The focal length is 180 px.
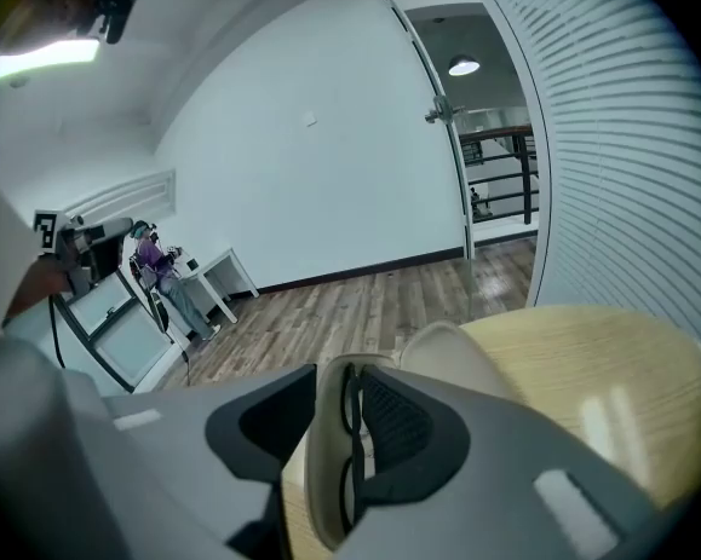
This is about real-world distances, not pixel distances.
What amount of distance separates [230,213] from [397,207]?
170.3cm

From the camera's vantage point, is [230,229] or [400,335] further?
[230,229]

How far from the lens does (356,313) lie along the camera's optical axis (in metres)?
1.378

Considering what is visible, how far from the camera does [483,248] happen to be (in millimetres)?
1422

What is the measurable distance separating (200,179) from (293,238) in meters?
1.322

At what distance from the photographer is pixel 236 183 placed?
1.471m

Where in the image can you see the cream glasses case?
(309,489)

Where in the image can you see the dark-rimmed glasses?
[349,454]

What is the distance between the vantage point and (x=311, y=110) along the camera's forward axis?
1.037m

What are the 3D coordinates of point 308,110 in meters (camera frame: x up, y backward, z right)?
(1.266, -1.040, -0.301)

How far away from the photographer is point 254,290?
2.236 m

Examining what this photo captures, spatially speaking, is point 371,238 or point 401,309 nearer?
point 401,309

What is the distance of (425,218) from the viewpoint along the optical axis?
136.1 cm

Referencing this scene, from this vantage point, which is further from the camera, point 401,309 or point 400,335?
point 401,309

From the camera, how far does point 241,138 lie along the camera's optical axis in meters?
1.211

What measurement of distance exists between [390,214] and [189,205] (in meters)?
2.392

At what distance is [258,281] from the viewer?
7.113 ft

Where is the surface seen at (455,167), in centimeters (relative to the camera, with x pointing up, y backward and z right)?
(79.0, -107.9, 75.6)

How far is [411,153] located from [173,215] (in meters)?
3.027
